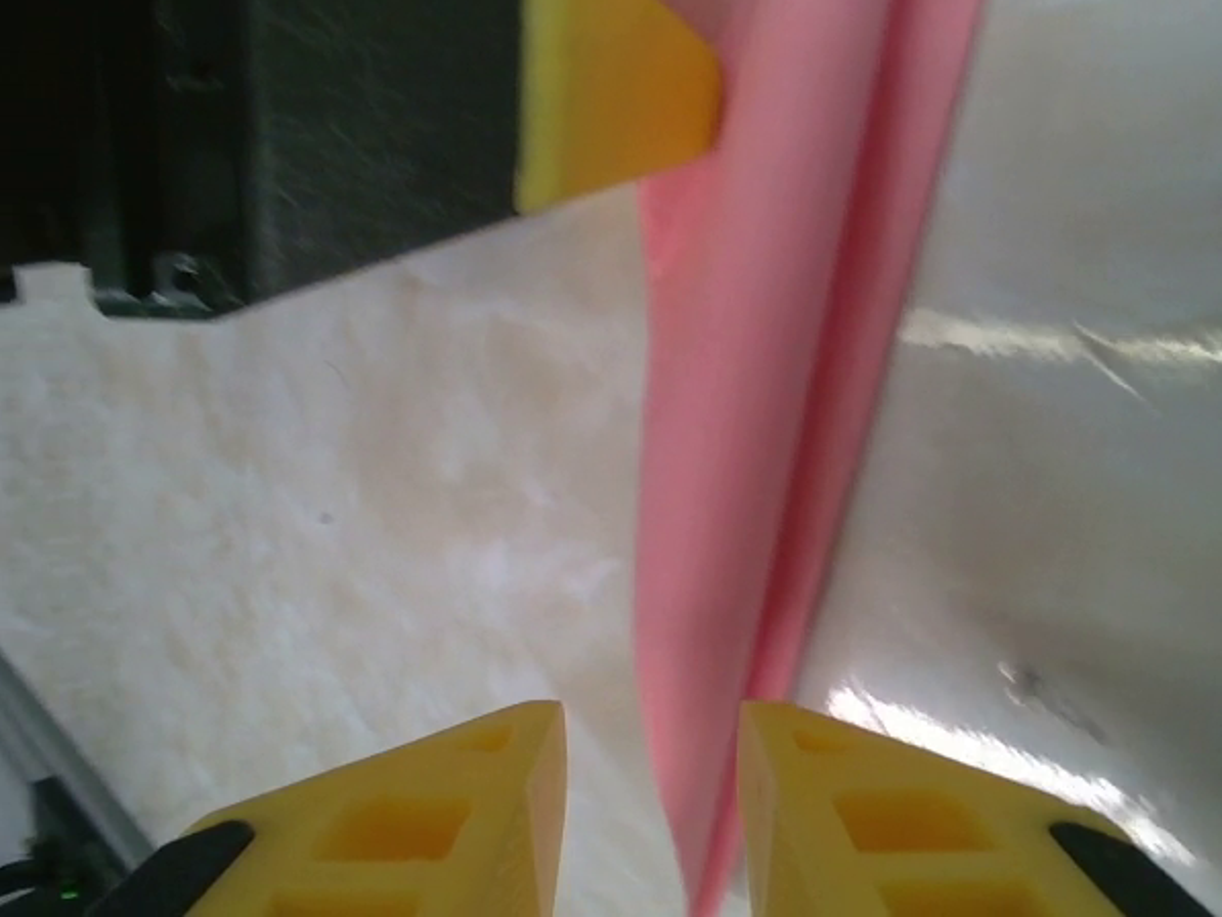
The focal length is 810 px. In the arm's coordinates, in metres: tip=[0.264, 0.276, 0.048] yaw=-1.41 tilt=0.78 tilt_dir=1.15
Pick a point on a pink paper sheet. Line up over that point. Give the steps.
Pink paper sheet: at (782, 240)
Spot straight below the gripper: (810, 655)
Gap right in the picture ≈ 0.001 m
Gap up in the picture ≈ 0.062 m
Picture right, in the arm's axes = (cos(yaw), sin(yaw)) = (cos(-1.41), sin(-1.41)) = (0.160, -0.987)
Picture up, in the arm's axes = (-sin(yaw), cos(yaw)) = (0.987, 0.160)
Move = gap right × picture right + gap up × picture up = 0.001 × (0.160, -0.987) + 0.062 × (0.987, 0.160) = (0.061, 0.009) m
New position = tip + move = (0.264, 0.276) + (0.061, 0.009) = (0.325, 0.285) m
Length of the move = √(0.061² + 0.009²) = 0.062 m
Already lined up (within 0.02 m)? 0.062 ≥ 0.02, so no
